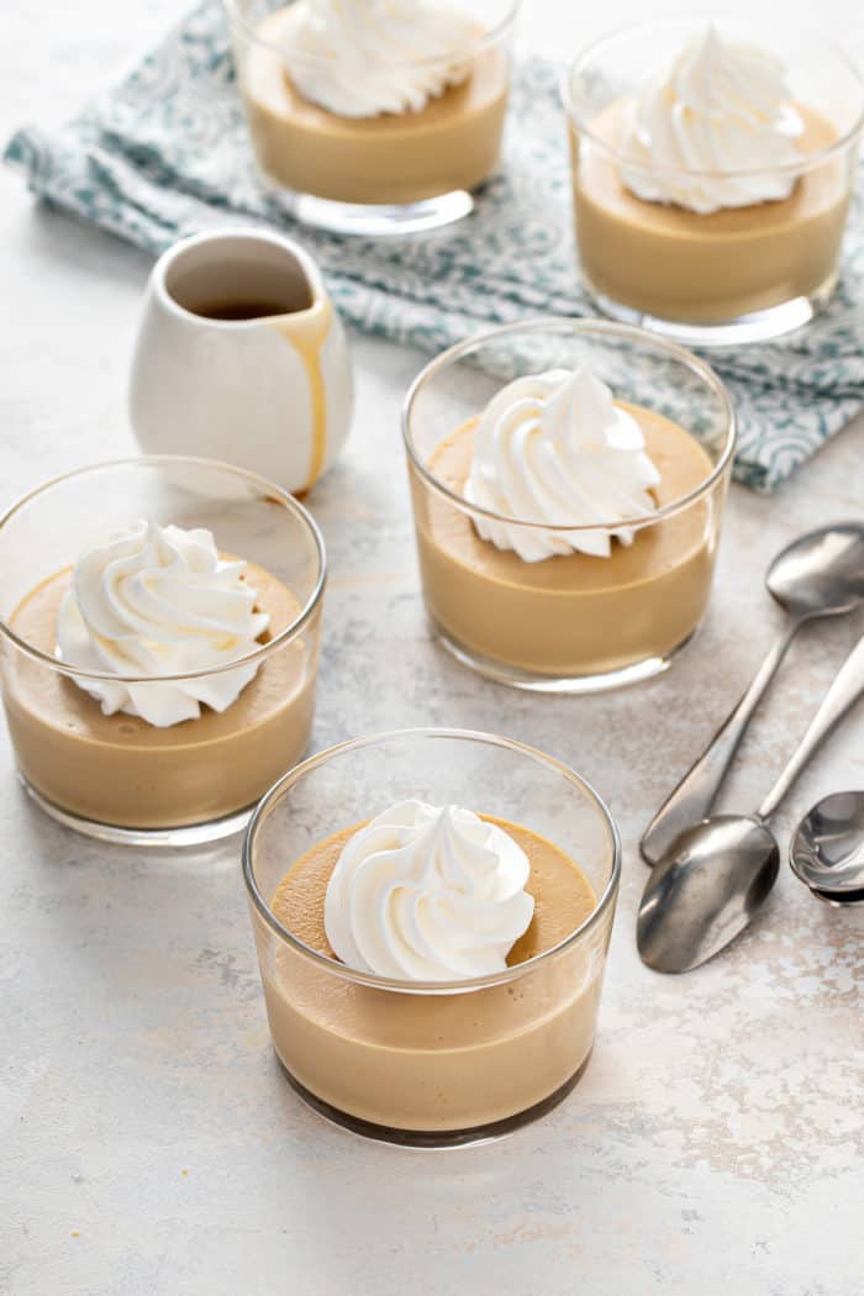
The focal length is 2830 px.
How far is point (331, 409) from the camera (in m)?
0.810
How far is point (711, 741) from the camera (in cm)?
74.3
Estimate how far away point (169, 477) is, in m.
0.756
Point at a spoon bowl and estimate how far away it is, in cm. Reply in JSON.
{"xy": [705, 891], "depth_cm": 69.4}
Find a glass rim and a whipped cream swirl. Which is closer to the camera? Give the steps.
Glass rim: pixel (402, 983), depth ≈ 60.8 cm
Whipped cream swirl: pixel (158, 622), depth ≈ 70.4 cm
Compare the depths: 60.8 < 70.4
Closer: glass rim
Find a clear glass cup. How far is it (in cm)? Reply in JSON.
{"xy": [430, 1025], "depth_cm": 62.1}
